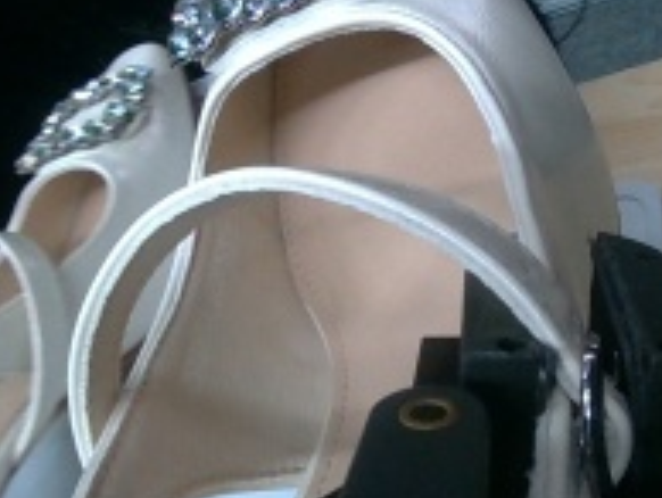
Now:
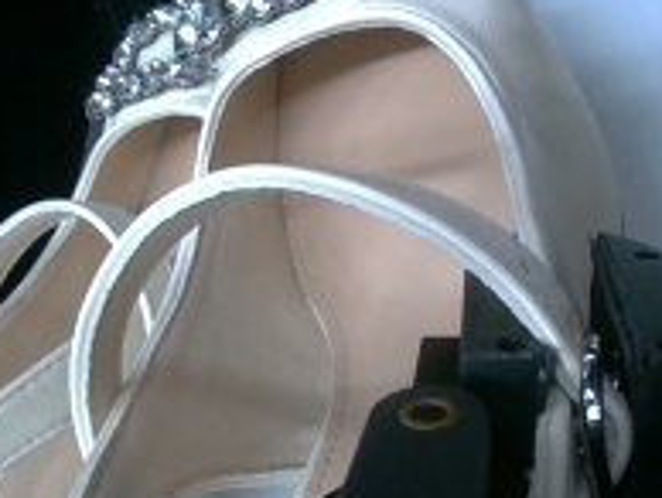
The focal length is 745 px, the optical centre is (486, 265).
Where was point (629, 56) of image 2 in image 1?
hidden
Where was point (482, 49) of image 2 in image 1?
moved
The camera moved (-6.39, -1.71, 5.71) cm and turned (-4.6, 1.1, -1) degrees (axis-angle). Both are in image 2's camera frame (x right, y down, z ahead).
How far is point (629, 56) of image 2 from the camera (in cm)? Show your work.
In image 1: hidden, so can't triangulate
Depth by eye ~ 18.0 cm
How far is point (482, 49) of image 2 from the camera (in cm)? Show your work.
In image 1: it moved, so can't triangulate
Depth by eye ~ 10.0 cm
